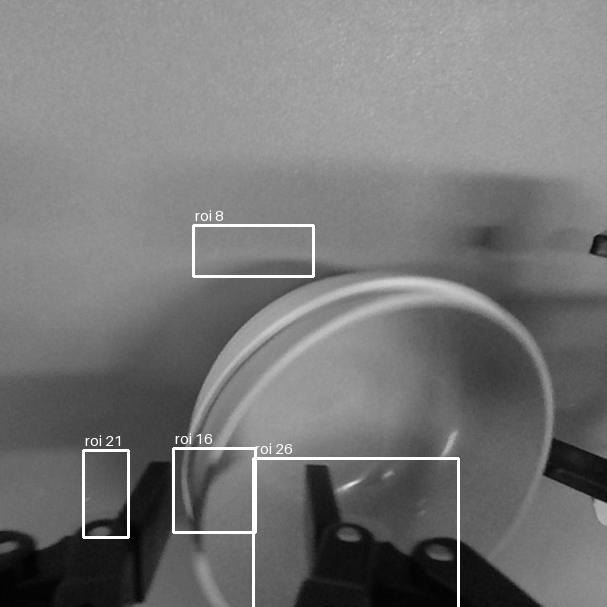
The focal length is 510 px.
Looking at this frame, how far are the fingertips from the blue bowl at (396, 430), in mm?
88
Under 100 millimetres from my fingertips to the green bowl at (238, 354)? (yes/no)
Yes.
